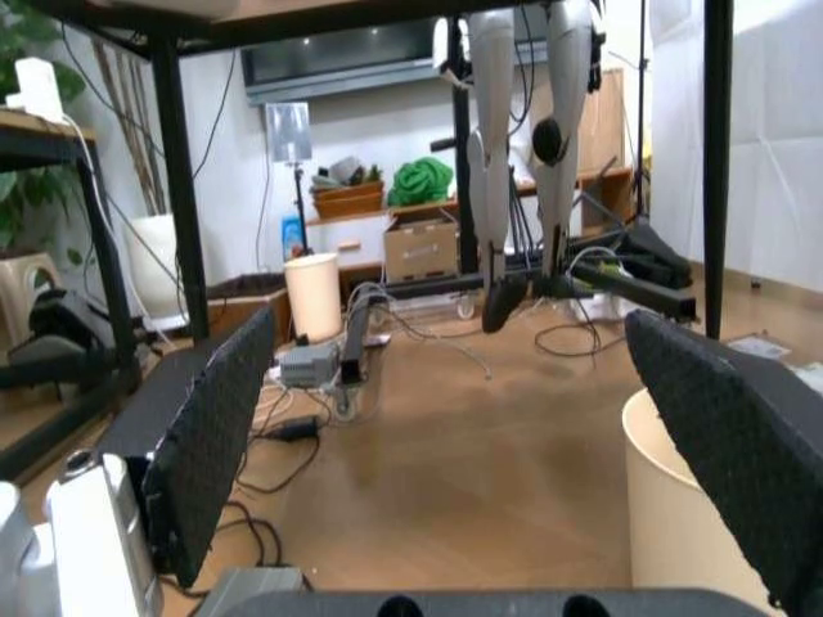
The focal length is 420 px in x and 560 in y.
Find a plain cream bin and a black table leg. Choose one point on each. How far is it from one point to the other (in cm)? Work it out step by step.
Plain cream bin: at (313, 277), depth ≈ 178.0 cm
Black table leg: at (718, 99), depth ≈ 87.3 cm
Gap in the image plane ≈ 108.2 cm
Depth gap = 178.0 - 87.3 = 90.7 cm
Total distance = √(gap in the image plane² + depth gap²) = √(108.2² + 90.7²) = 141.2 cm
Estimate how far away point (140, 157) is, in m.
2.25
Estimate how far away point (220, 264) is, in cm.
258.2
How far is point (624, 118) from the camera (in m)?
2.21
